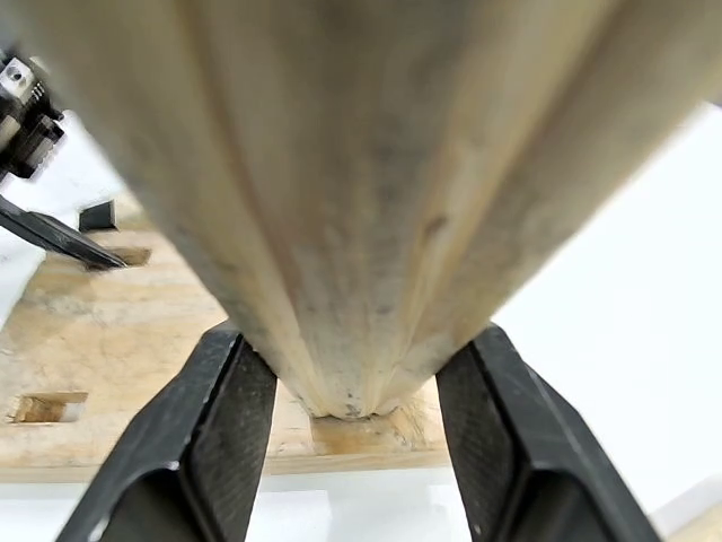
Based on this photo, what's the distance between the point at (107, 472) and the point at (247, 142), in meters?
Approximately 0.056 meters.
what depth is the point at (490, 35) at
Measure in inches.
Roughly 1.3 inches from the viewpoint.
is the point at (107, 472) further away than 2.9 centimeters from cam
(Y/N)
Y
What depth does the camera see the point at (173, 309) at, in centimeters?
Roughly 17.3 centimeters from the viewpoint.
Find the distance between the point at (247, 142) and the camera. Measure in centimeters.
3.9 centimeters from the camera.
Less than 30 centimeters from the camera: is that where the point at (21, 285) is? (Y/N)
Y
